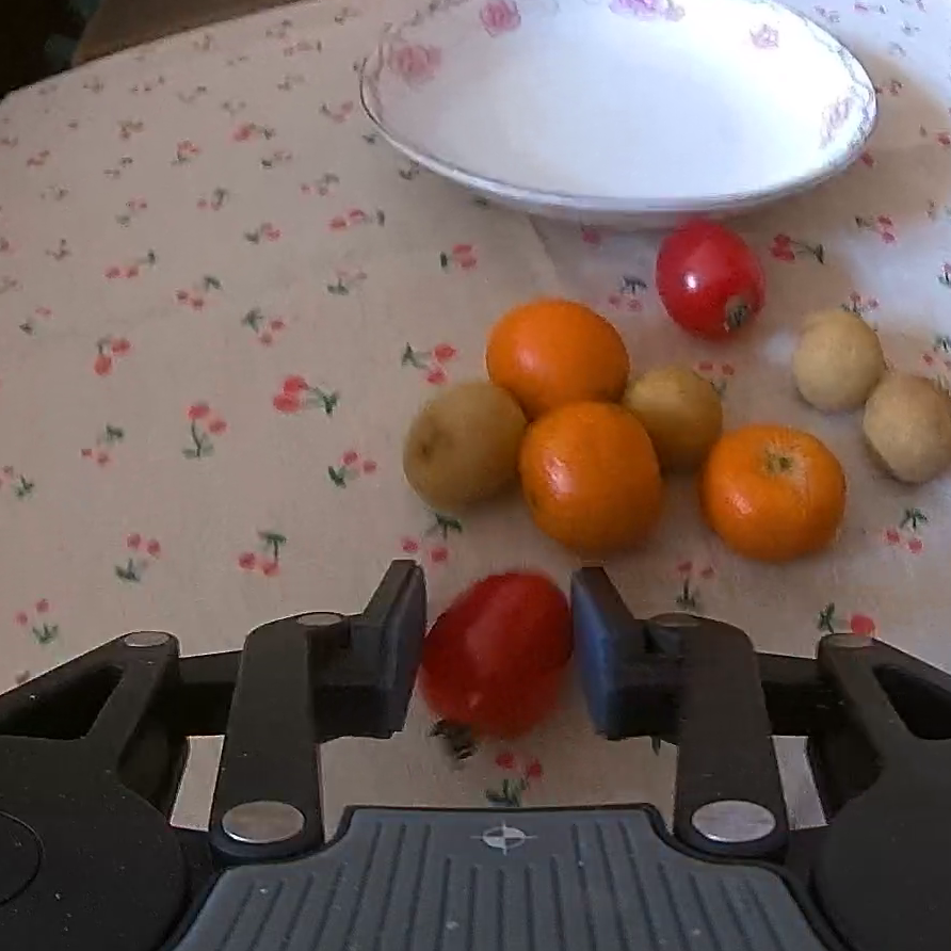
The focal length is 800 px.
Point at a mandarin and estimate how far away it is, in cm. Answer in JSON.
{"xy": [585, 463], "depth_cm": 16.7}
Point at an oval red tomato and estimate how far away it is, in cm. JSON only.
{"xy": [496, 650], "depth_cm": 14.5}
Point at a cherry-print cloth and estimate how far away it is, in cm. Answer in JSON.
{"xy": [164, 328], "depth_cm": 23.6}
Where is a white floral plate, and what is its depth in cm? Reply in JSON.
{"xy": [621, 97], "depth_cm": 29.9}
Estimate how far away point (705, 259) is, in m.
0.209
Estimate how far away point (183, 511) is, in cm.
19.4
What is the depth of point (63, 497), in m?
0.196
